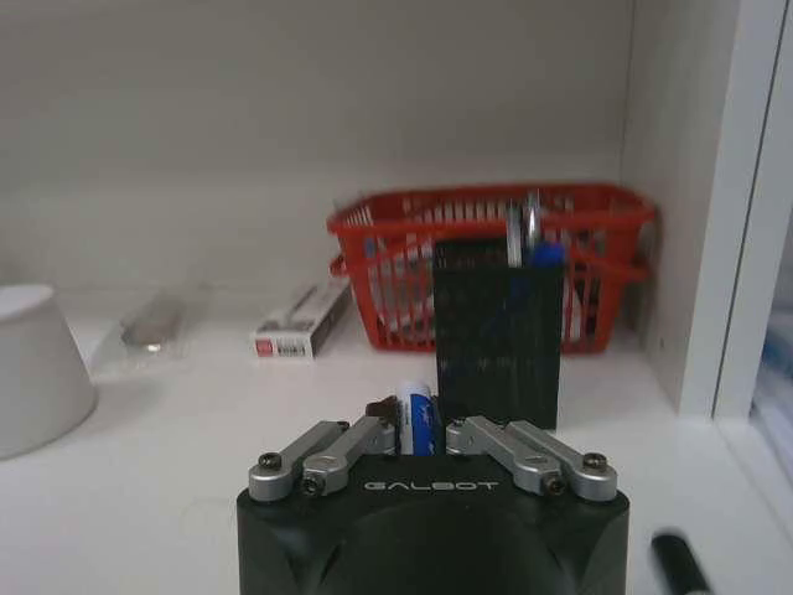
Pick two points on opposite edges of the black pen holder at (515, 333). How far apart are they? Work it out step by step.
True span ≈ 7.0 cm
Edge pixels: (436, 333), (560, 333)
Span in pixels = 560 - 436 = 124 px
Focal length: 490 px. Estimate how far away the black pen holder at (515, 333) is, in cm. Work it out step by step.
Distance from the camera = focal length × true span / span in pixels = 490 × 7.0 / 124 = 27.7 cm
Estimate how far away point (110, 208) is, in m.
0.633
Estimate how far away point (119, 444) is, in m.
0.324
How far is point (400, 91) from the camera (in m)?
0.495
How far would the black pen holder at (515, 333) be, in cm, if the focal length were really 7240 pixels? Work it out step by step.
Distance from the camera = focal length × true span / span in pixels = 7240 × 7.0 / 124 = 408.7 cm
